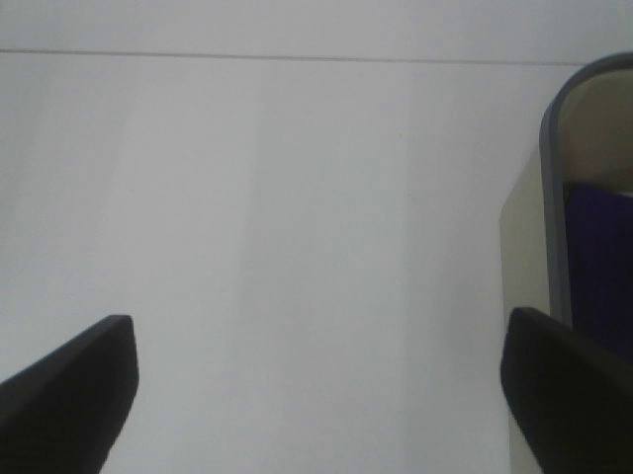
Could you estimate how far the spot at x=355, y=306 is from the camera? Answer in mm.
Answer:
467 mm.
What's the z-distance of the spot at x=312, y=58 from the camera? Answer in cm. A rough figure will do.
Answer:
53 cm.
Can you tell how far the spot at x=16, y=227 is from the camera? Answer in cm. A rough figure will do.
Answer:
53 cm.
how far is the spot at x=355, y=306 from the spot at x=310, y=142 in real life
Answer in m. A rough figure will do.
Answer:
0.17 m.
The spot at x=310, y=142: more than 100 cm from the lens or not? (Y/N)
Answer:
N.
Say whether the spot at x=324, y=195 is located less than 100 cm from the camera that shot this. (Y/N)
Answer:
Y.
